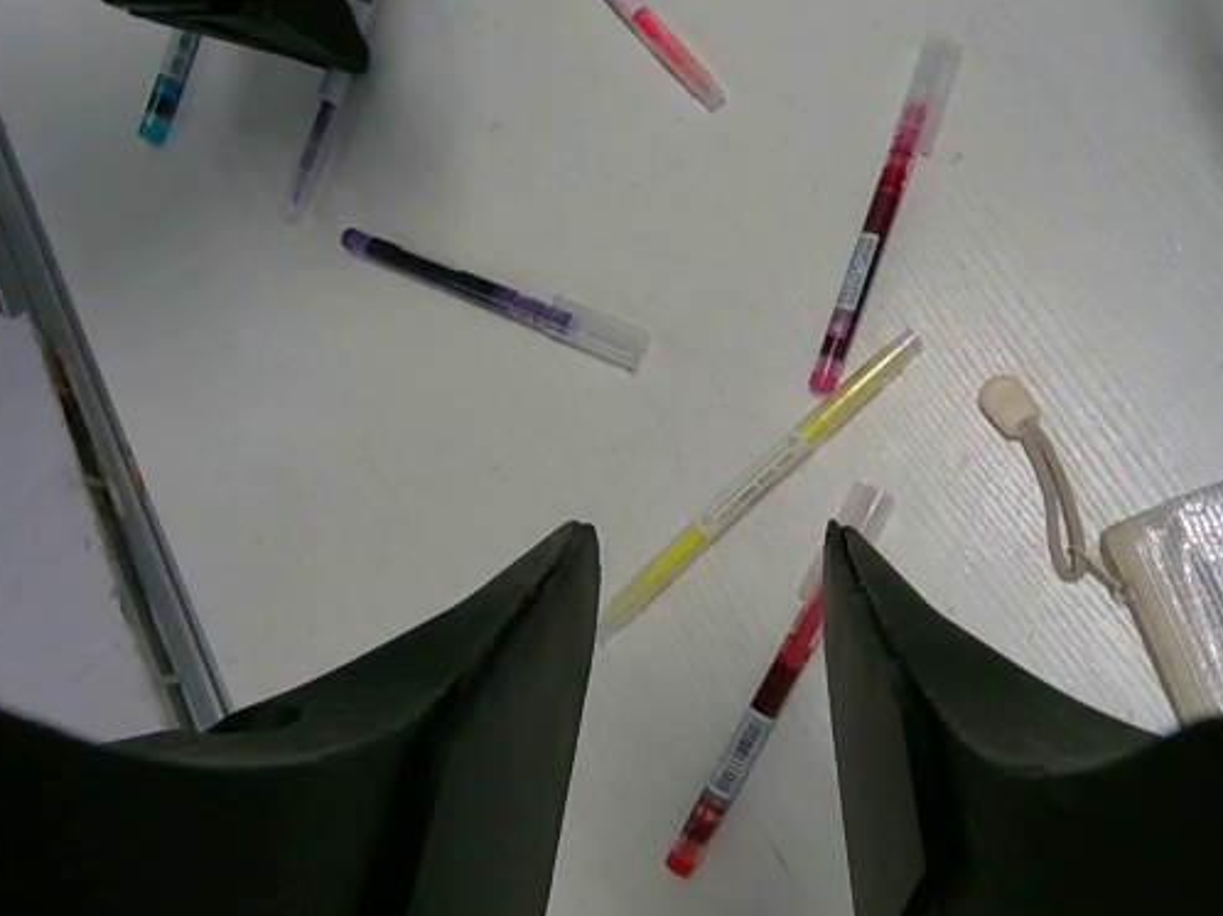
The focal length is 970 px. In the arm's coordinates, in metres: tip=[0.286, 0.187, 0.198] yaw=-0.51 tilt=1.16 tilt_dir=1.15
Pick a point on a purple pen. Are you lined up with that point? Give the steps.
Purple pen: pixel (610, 340)
Going straight down, the gripper lands at: (836, 633)
Error right in the picture ≈ -0.082 m
Error up in the picture ≈ 0.109 m
Picture right, in the arm's axes = (cos(yaw), sin(yaw)) = (cos(-0.51), sin(-0.51)) = (0.873, -0.488)
Picture up, in the arm's axes = (-sin(yaw), cos(yaw)) = (0.488, 0.873)
Move = error right × picture right + error up × picture up = -0.082 × (0.873, -0.488) + 0.109 × (0.488, 0.873) = (-0.018, 0.135) m
Goal = tip + move = (0.286, 0.187) + (-0.018, 0.135) = (0.268, 0.322) m
Distance to move = √((-0.018)² + 0.135²) = 0.136 m
Lined up (within 0.02 m)? 0.136 ≥ 0.02, so no
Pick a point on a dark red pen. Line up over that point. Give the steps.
Dark red pen: pixel (767, 698)
Going straight down, the gripper lands at: (836, 633)
Error right in the picture ≈ -0.022 m
Error up in the picture ≈ -0.022 m
Picture right, in the arm's axes = (cos(yaw), sin(yaw)) = (cos(-0.51), sin(-0.51)) = (0.873, -0.488)
Picture up, in the arm's axes = (-sin(yaw), cos(yaw)) = (0.488, 0.873)
Move = error right × picture right + error up × picture up = -0.022 × (0.873, -0.488) + (-0.022) × (0.488, 0.873) = (-0.030, -0.008) m
Goal = tip + move = (0.286, 0.187) + (-0.030, -0.008) = (0.256, 0.179) m
Distance to move = √((-0.030)² + (-0.008)²) = 0.031 m
Already lined up (within 0.02 m)? 0.031 ≥ 0.02, so no
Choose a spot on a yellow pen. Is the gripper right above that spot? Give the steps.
Yellow pen: pixel (882, 367)
Going straight down, the gripper lands at: (836, 633)
Error right in the picture ≈ 0.018 m
Error up in the picture ≈ 0.090 m
Picture right, in the arm's axes = (cos(yaw), sin(yaw)) = (cos(-0.51), sin(-0.51)) = (0.873, -0.488)
Picture up, in the arm's axes = (-sin(yaw), cos(yaw)) = (0.488, 0.873)
Move = error right × picture right + error up × picture up = 0.018 × (0.873, -0.488) + 0.090 × (0.488, 0.873) = (0.060, 0.070) m
Goal = tip + move = (0.286, 0.187) + (0.060, 0.070) = (0.346, 0.257) m
Distance to move = √(0.060² + 0.070²) = 0.092 m
Lined up (within 0.02 m)? 0.092 ≥ 0.02, so no
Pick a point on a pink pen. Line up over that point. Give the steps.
Pink pen: pixel (914, 133)
Going straight down, the gripper lands at: (836, 633)
Error right in the picture ≈ 0.033 m
Error up in the picture ≈ 0.180 m
Picture right, in the arm's axes = (cos(yaw), sin(yaw)) = (cos(-0.51), sin(-0.51)) = (0.873, -0.488)
Picture up, in the arm's axes = (-sin(yaw), cos(yaw)) = (0.488, 0.873)
Move = error right × picture right + error up × picture up = 0.033 × (0.873, -0.488) + 0.180 × (0.488, 0.873) = (0.117, 0.141) m
Goal = tip + move = (0.286, 0.187) + (0.117, 0.141) = (0.403, 0.328) m
Distance to move = √(0.117² + 0.141²) = 0.183 m
Already lined up (within 0.02 m)? 0.183 ≥ 0.02, so no
